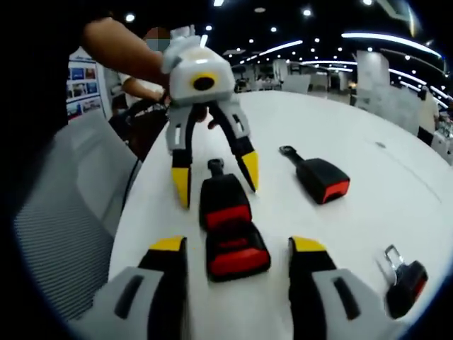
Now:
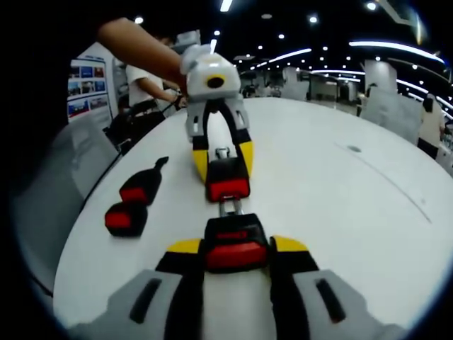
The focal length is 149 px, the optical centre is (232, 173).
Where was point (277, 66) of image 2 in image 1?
[267, 58]
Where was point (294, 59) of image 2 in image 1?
[284, 52]
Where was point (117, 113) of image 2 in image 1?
[111, 116]
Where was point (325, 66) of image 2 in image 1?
[316, 57]
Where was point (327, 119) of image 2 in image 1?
[341, 113]
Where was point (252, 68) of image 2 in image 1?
[242, 62]
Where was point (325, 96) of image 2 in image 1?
[316, 86]
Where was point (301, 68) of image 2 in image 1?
[291, 59]
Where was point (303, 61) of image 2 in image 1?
[293, 53]
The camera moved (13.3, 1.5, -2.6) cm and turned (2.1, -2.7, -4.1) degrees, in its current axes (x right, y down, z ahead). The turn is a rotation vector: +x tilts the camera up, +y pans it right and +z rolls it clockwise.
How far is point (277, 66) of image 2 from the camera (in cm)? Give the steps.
Same point in image 1: (267, 58)
Lens distortion: too large to triangulate
Depth ≈ 478.2 cm
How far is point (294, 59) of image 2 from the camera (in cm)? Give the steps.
Same point in image 1: (284, 52)
Lens distortion: too large to triangulate
Depth ≈ 432.0 cm
